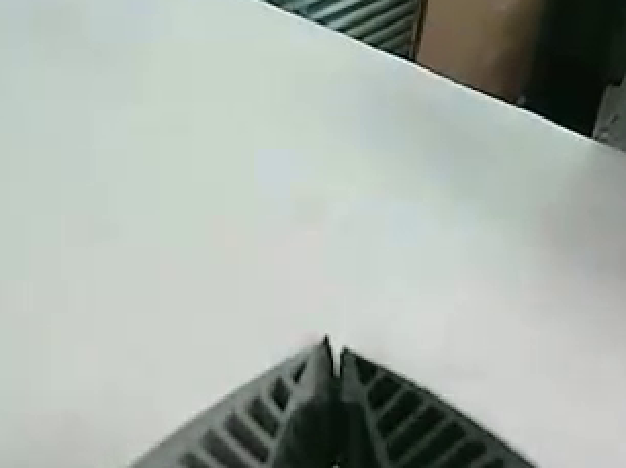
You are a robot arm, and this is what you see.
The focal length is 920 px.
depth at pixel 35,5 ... 508 mm
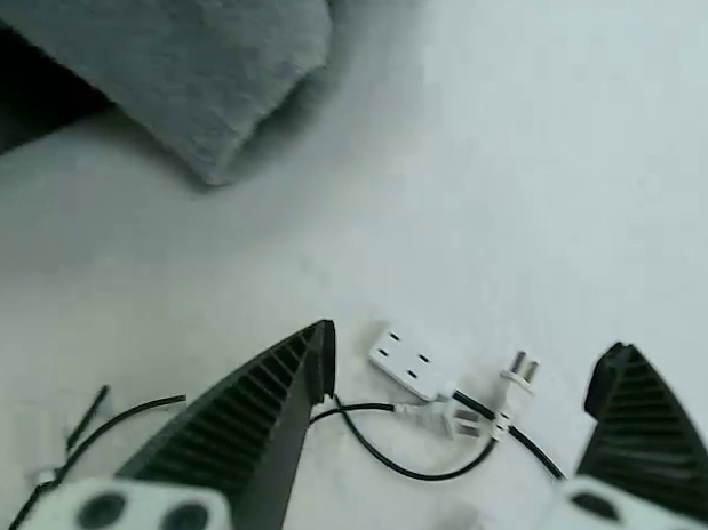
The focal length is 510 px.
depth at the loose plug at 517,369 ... 315 mm
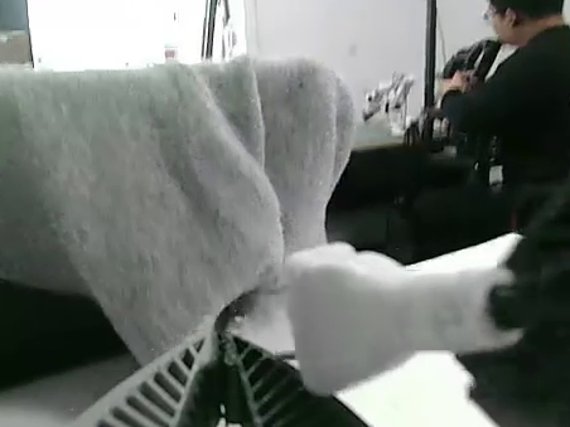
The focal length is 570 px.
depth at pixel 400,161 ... 2208 mm
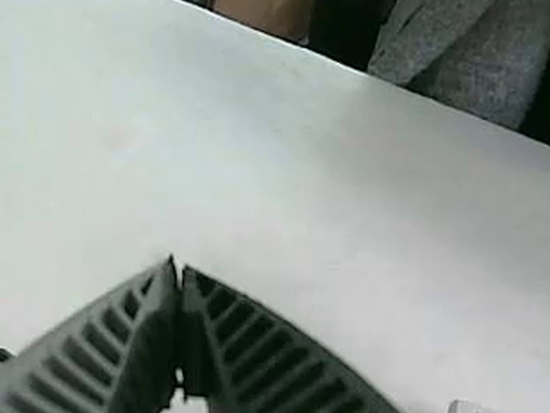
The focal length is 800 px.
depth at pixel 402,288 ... 339 mm
